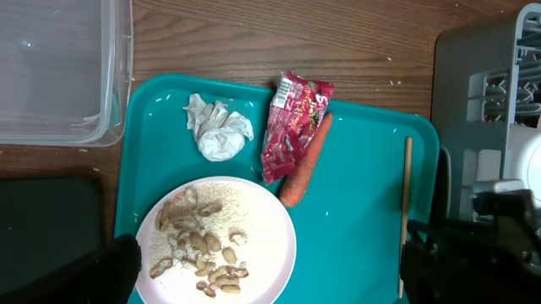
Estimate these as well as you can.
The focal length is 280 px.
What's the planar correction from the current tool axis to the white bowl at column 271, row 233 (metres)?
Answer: Right: 0.002 metres / down: 0.167 metres.
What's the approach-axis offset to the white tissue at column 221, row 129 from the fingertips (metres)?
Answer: Roughly 0.208 metres.
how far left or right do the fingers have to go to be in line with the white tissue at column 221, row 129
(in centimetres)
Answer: Left: 5.4 centimetres.
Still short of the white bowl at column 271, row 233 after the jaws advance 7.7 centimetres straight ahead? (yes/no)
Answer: Yes.
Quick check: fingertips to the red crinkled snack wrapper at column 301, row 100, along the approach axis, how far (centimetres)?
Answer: Roughly 24.1 centimetres.
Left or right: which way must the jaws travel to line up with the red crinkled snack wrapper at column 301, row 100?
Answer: Right.
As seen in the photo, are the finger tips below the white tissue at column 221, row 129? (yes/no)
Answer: Yes.
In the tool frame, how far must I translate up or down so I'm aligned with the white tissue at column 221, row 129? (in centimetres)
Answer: Down: 3.6 centimetres.
